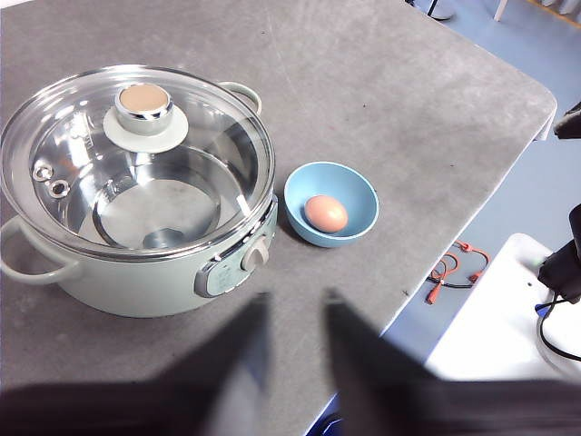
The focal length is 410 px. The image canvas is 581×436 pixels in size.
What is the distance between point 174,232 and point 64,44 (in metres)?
0.409

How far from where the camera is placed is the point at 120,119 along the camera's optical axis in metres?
0.346

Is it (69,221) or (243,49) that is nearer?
(69,221)

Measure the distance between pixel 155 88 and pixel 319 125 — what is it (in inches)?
13.11

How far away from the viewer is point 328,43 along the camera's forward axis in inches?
30.70

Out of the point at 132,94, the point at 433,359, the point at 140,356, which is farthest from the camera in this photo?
the point at 433,359

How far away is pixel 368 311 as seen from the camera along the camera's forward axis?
0.484m

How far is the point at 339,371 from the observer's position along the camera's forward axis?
0.109m

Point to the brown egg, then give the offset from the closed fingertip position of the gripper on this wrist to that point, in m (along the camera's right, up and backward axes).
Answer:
(327, 213), offset (0.037, 0.034, -0.368)

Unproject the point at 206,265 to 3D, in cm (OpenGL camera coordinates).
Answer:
(-8.0, -4.1, -36.1)

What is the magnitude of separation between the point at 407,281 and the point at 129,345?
1.066ft

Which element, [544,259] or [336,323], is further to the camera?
[544,259]

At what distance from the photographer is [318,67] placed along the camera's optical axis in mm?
732

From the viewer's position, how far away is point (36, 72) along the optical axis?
1.974 ft

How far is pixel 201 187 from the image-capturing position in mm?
488

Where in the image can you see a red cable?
[449,269]

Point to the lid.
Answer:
(136, 172)

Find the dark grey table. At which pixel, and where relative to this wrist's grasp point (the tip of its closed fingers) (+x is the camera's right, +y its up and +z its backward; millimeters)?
[380, 83], offset (150, 270, -607)

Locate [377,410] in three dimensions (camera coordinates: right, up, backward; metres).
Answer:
(0.015, -0.037, -0.079)

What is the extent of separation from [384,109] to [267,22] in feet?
0.946

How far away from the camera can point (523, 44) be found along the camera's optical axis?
2576 mm
